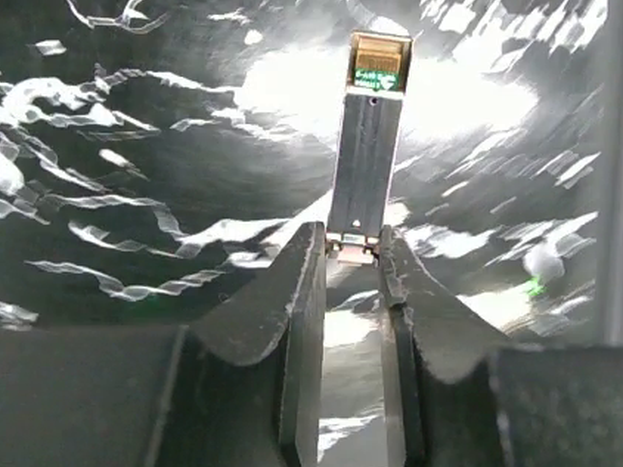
Input: How wide is the plug from the gripper's point of view? Use centimetres.
Output: 1.3
